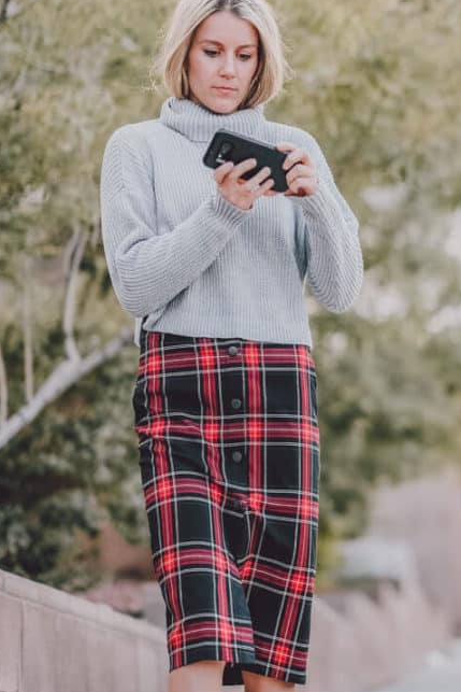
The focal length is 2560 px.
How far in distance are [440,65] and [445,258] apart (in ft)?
20.2

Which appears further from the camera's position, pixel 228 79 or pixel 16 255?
pixel 16 255

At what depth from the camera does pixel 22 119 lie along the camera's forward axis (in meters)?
10.1

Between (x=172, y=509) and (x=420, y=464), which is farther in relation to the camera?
(x=420, y=464)

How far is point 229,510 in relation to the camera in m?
5.88

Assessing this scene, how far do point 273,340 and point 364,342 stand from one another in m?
11.3

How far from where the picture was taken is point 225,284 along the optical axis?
5958 millimetres

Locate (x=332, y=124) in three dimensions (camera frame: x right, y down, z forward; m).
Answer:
(0.45, -0.98, 11.39)

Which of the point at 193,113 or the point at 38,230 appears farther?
the point at 38,230

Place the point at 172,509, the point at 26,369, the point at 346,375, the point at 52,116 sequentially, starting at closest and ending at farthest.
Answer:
the point at 172,509 < the point at 52,116 < the point at 26,369 < the point at 346,375

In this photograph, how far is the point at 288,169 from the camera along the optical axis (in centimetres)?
568

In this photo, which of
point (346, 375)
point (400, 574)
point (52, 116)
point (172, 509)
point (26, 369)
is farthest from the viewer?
point (400, 574)

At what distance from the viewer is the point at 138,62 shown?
413 inches

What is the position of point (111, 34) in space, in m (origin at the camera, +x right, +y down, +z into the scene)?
(-0.48, -1.25, 10.34)

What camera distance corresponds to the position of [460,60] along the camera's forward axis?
1245cm

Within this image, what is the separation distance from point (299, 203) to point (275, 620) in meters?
0.98

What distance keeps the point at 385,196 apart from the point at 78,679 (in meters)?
10.0

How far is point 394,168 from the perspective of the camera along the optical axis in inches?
486

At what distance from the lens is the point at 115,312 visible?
1315 cm

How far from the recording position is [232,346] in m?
5.91

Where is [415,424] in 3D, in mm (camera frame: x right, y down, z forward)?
(1516, 644, 21004)

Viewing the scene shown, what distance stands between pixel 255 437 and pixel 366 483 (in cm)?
1729

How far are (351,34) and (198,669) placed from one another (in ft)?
18.5
